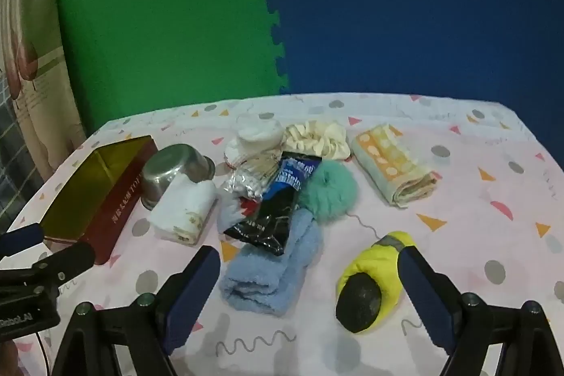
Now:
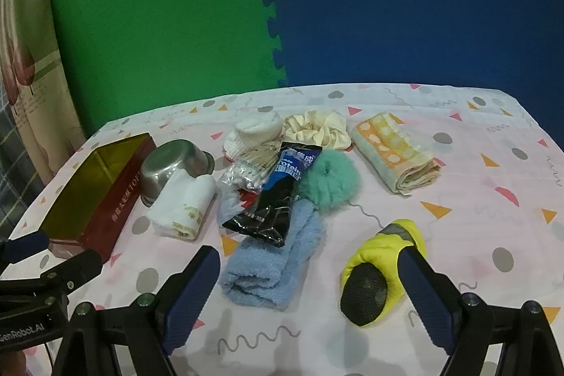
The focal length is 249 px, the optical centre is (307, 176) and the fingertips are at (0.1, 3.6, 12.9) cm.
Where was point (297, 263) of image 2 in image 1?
[295, 271]
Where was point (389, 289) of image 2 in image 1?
[383, 298]
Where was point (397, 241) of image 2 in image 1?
[392, 253]
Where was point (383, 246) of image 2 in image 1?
[379, 257]
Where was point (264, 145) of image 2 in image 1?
[265, 154]
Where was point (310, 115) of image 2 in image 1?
[311, 124]
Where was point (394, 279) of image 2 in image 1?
[388, 288]
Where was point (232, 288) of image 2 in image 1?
[232, 294]
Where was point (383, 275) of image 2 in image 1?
[378, 285]
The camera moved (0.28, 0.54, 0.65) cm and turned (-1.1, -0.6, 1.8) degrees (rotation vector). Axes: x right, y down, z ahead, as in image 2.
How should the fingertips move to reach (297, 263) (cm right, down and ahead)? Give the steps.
Same point in image 1: (295, 271)
Lens distortion: small
With the camera's turn undone = (295, 271) rotated by (1.1, 0.6, -1.8) degrees = (301, 266)
Shift in x = 301 - 297 = 4 px, too small to triangulate
Estimated depth ≈ 19.7 cm
Right of the camera ≈ -0.8 cm
Down from the camera ≈ 7.3 cm
From the fingertips = (right, down, depth) - fingertips = (-0.8, 7.3, 19.7) - (0.1, 3.6, 12.9) = (-0.9, 3.7, 6.8) cm
If I closed now, would that point be between the fingertips? no
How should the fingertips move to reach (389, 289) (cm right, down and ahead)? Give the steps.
Same point in image 1: (383, 298)
Lens distortion: too large to triangulate
Estimated depth ≈ 16.0 cm
Right of the camera ≈ 6.0 cm
Down from the camera ≈ 8.2 cm
From the fingertips = (right, down, depth) - fingertips = (6.0, 8.2, 16.0) - (0.1, 3.6, 12.9) = (5.9, 4.6, 3.1) cm
If I closed now, would that point be between the fingertips? no
